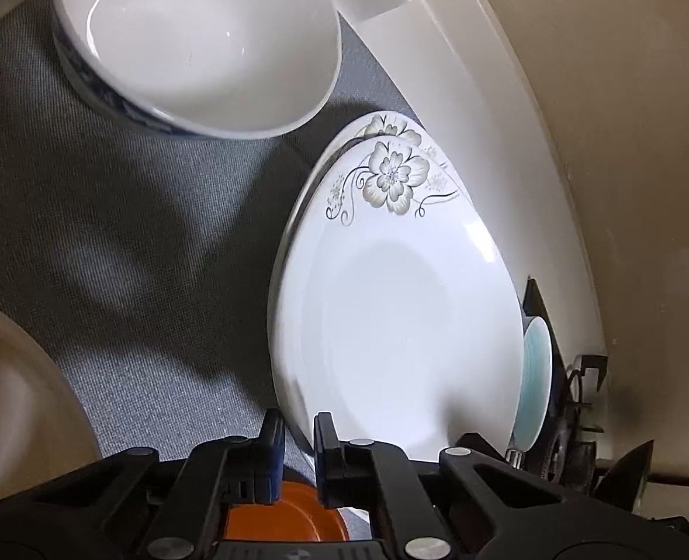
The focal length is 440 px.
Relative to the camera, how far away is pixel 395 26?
12.77 inches

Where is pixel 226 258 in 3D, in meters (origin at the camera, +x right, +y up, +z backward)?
(-0.052, 0.010, -0.193)

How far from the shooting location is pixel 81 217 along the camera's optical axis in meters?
0.144

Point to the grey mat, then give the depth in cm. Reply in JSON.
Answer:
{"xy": [128, 219], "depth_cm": 15.9}

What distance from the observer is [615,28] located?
1.027 ft

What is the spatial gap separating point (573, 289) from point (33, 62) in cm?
67.9

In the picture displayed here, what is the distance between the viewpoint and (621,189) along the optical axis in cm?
45.6

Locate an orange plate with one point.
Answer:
(280, 518)

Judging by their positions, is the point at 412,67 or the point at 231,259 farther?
the point at 412,67

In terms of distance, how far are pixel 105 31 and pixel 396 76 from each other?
0.226 m

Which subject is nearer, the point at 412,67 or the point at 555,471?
the point at 412,67

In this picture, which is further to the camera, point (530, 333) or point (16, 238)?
point (530, 333)

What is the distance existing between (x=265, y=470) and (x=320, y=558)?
0.050 m

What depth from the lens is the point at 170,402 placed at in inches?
6.58

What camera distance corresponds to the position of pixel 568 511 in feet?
0.208

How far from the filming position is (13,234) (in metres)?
0.123

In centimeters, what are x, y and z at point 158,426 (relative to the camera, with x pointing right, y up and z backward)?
(-7.6, -5.9, -16.2)

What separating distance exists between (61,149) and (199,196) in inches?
2.54

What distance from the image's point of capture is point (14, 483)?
111 mm
